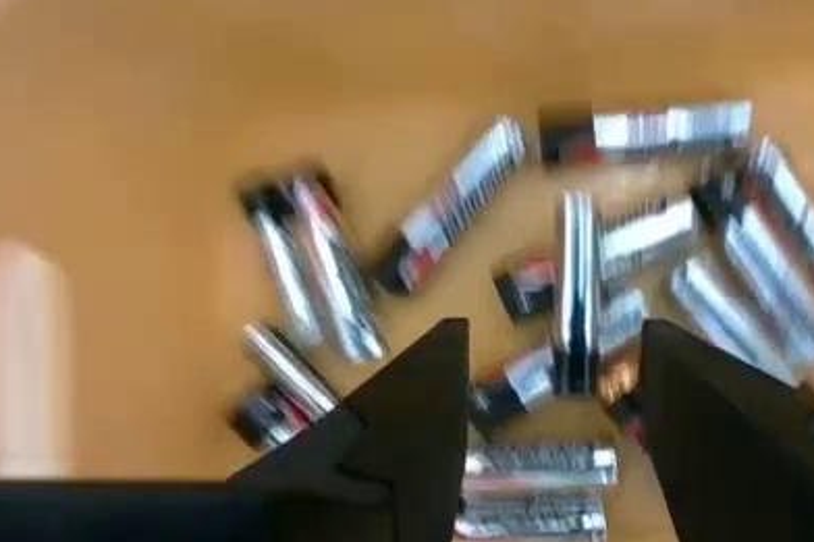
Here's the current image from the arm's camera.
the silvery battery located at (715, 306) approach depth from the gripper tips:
4.0 centimetres.
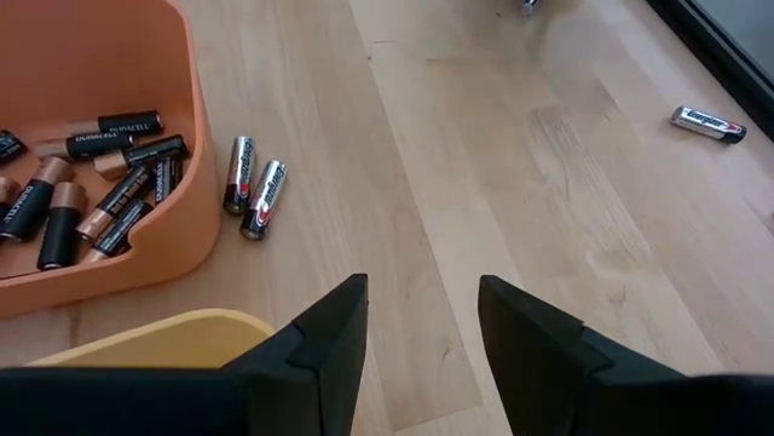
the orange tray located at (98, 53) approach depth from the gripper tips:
14.0 centimetres.
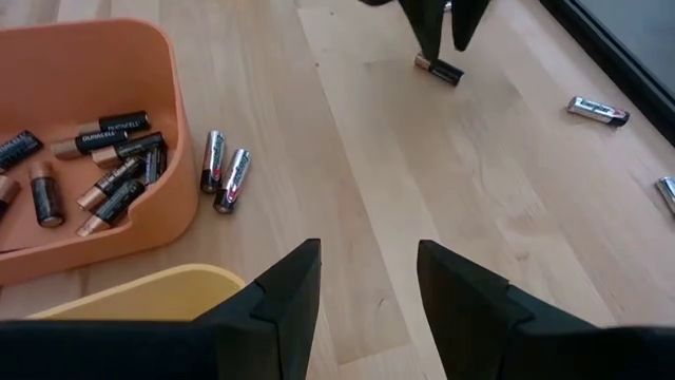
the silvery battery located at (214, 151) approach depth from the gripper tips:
15.3 centimetres.
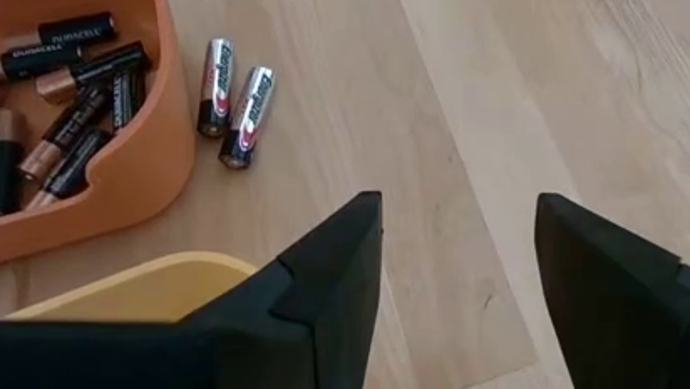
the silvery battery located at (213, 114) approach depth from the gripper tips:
13.6 centimetres.
